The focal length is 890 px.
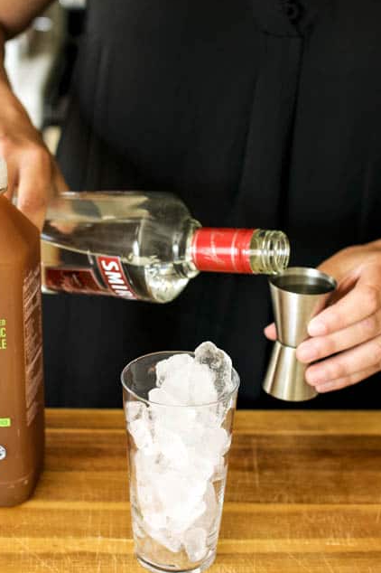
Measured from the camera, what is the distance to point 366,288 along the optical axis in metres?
0.89

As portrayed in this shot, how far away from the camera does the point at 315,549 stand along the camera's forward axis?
2.68ft

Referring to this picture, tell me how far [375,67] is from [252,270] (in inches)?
18.3

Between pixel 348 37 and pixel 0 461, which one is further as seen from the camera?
pixel 348 37

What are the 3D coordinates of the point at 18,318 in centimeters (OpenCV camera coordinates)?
(-15, 3, 78)

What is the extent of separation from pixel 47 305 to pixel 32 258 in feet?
1.68

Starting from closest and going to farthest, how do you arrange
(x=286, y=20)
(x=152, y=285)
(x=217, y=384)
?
(x=217, y=384)
(x=152, y=285)
(x=286, y=20)

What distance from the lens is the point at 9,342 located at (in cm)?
79

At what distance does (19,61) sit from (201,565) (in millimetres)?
1904

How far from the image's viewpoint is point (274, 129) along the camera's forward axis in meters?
1.16

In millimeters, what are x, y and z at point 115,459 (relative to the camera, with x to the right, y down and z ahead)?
(-78, 179, 929)

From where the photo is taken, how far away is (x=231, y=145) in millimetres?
1192

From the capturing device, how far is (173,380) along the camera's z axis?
775mm

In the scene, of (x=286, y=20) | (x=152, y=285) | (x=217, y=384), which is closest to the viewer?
(x=217, y=384)

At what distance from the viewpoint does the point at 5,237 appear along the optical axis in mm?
762

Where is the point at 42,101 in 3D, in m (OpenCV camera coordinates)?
(-0.38, -0.48, 2.29)

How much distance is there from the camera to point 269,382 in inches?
35.7

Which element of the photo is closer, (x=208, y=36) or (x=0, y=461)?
(x=0, y=461)

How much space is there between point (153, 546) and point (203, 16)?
678 mm

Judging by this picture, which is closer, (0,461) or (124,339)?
(0,461)

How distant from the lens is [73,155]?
1286 mm

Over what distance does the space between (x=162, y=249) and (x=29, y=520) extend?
0.98 feet

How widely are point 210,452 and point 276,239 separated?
196 millimetres
